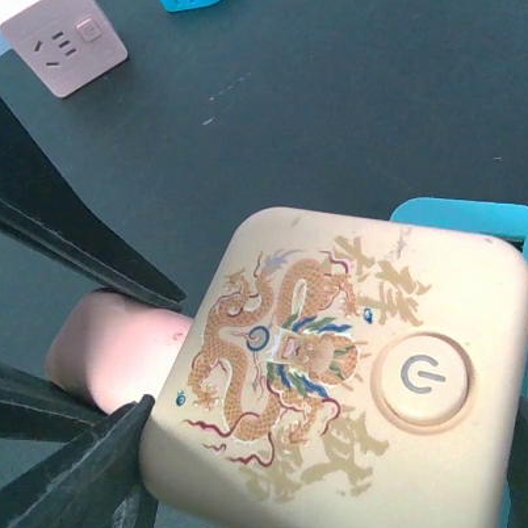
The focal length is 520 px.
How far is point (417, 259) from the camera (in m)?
0.084
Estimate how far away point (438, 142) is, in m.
0.228
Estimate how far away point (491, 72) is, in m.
0.243
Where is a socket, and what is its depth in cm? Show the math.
Location: (49, 17)
Edges: (19, 53), (94, 3)
Size in the image = sqrt((94 - 19)^2 + (53 - 3)^2) = 90 px
Physical size: about 5.9 cm
Depth = focal length * physical size / size in the image = 520 * 5.9 / 90 = 34.1 cm
